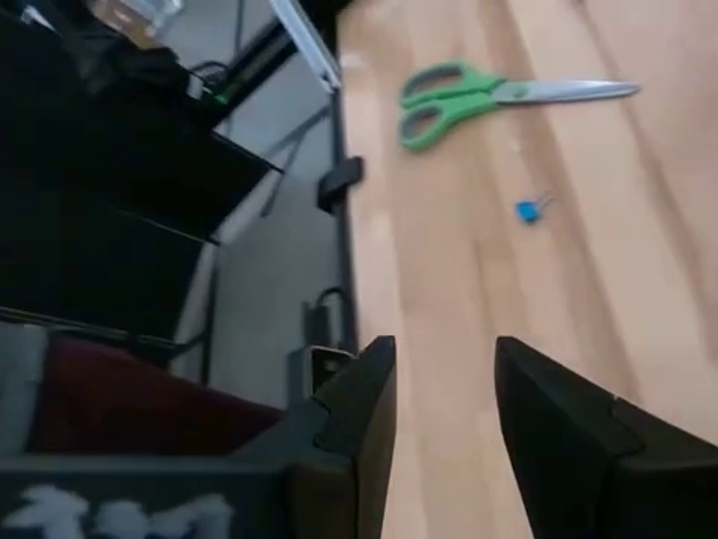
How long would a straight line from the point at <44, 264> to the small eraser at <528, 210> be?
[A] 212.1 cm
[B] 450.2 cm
A
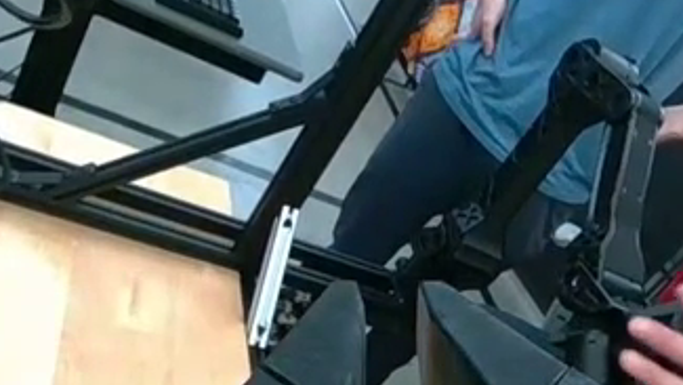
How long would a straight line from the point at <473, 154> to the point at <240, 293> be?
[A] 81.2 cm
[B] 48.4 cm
B
